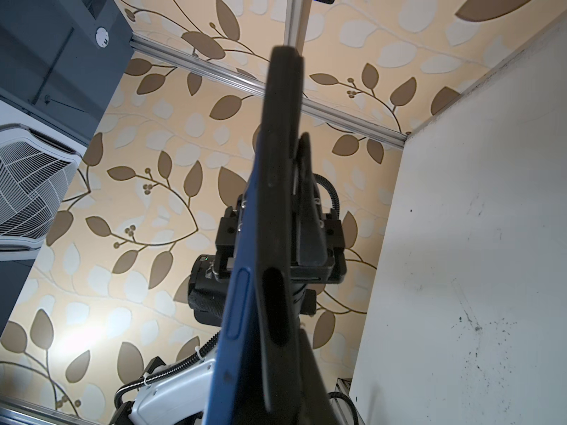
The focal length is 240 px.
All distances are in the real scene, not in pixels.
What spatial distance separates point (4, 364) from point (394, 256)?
1.069 meters

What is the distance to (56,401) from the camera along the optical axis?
65.4 centimetres

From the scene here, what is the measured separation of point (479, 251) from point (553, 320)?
12.9cm

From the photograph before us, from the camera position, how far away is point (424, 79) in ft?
1.847

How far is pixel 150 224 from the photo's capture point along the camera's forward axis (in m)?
0.729

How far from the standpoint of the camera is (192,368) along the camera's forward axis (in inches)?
11.75

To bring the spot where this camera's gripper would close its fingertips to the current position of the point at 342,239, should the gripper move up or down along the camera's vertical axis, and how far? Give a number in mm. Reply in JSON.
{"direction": "up", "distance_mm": 27}

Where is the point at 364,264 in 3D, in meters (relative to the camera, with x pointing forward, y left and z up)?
(0.760, -0.260, -0.154)

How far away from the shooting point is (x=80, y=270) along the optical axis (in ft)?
2.289

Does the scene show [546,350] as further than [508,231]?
No

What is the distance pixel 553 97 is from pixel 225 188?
71.5 cm

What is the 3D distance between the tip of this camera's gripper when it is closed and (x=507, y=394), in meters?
0.355

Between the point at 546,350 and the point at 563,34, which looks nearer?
the point at 546,350

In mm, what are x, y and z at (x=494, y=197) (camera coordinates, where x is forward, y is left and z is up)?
(372, -333, 22)

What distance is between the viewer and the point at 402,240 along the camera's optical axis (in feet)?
1.964

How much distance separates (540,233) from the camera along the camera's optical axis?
29.3 cm

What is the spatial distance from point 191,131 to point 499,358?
0.854 m

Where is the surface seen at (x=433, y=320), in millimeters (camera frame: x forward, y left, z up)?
(423, -266, -179)

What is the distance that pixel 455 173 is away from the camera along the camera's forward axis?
481mm

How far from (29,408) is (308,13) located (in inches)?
45.29

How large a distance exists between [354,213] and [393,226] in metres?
0.143

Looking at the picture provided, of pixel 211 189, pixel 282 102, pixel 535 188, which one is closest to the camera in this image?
pixel 282 102

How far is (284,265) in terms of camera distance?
0.061m

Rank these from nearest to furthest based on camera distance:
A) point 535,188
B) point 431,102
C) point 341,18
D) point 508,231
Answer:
point 535,188, point 508,231, point 341,18, point 431,102

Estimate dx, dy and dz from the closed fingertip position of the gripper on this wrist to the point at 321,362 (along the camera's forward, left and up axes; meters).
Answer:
(0.619, -0.113, -0.367)

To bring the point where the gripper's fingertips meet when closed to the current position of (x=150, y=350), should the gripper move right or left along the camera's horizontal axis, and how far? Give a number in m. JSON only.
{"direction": "left", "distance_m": 0.376}

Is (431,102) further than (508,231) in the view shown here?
Yes
